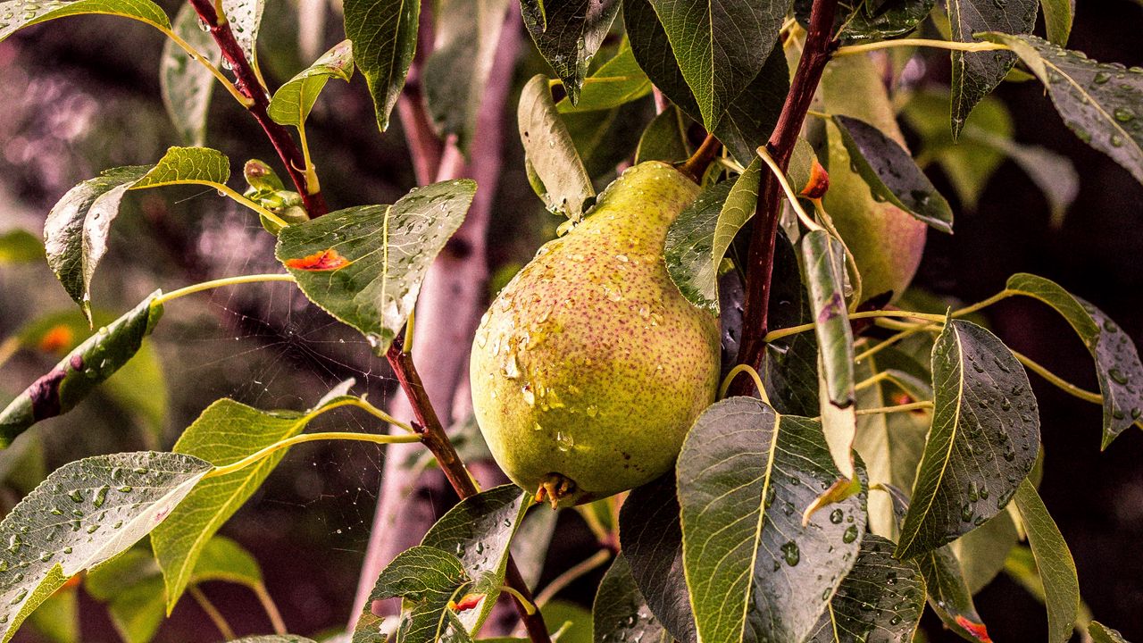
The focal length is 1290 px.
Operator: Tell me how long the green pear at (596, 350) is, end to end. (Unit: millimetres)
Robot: 98 mm.
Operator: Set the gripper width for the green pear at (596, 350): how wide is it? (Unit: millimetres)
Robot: 66 mm.
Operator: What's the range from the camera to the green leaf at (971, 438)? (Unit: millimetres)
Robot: 343 mm.
